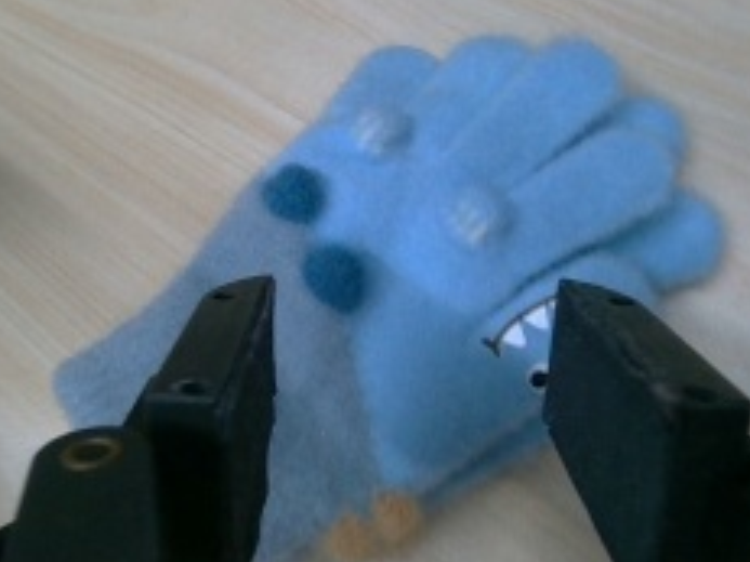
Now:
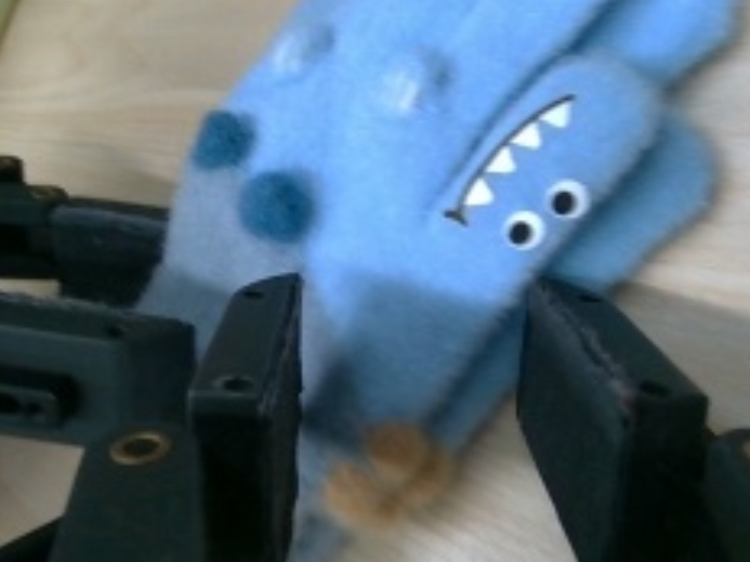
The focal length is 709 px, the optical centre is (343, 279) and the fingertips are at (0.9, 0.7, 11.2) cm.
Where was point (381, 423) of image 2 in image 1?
[392, 490]
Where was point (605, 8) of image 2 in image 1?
[640, 222]
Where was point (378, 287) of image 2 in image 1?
[415, 383]
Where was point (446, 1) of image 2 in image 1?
[521, 154]
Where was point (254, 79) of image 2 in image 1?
[329, 139]
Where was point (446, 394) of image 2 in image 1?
[446, 479]
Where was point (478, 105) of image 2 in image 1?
[529, 260]
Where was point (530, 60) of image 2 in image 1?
[577, 241]
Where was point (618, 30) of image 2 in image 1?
[643, 241]
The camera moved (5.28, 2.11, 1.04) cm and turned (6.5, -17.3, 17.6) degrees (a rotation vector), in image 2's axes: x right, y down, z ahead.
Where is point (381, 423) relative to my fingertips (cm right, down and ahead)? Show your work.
Same point in image 1: (392, 490)
Lens distortion: small
Without the rotation = (392, 490) rotated by (-6.5, 17.3, -17.6) degrees = (708, 539)
Shift in x = 708 − 381 = 327 px
Pixels from centre = 708 − 343 = 365 px
Depth = (focal length × move right − pixels from centre × move ahead) / shift = (709 × 5.28 − 365 × 1.04) / 327 = (3743.52 − 379.6) / 327 = 3363.92 / 327 = 10.3 cm
Right of the camera = (x − centre x) × depth / focal length = (381 − 343) × 10.3 / 709 = 0.6 cm
Down from the camera = (y − centre y) × depth / focal length = (423 − 279) × 10.3 / 709 = 2.1 cm
From the fingertips = (right, down, depth) − fingertips = (0.6, 2.1, 10.3) − (0.9, 0.7, 11.2) = (-0.3, 1.4, -0.9) cm
Between the fingers? maybe
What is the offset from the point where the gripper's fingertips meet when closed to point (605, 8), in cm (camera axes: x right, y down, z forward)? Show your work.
Same point in image 1: (640, 222)
Lens distortion: small
Without the rotation = (640, 222) rotated by (-6.5, 17.3, -17.6) degrees = (902, 159)
Shift in x = 902 − 605 = 297 px
Pixels from centre = 902 − 343 = 559 px
Depth = (focal length × move right − pixels from centre × move ahead) / shift = (709 × 5.28 − 559 × 1.04) / 297 = (3743.52 − 581.36) / 297 = 3162.16 / 297 = 10.6 cm
Right of the camera = (x − centre x) × depth / focal length = (605 − 343) × 10.6 / 709 = 3.9 cm
Down from the camera = (y − centre y) × depth / focal length = (8 − 279) × 10.6 / 709 = -4.1 cm
From the fingertips = (right, down, depth) − fingertips = (3.9, -4.1, 10.6) − (0.9, 0.7, 11.2) = (3.0, -4.8, -0.6) cm
Between the fingers? no
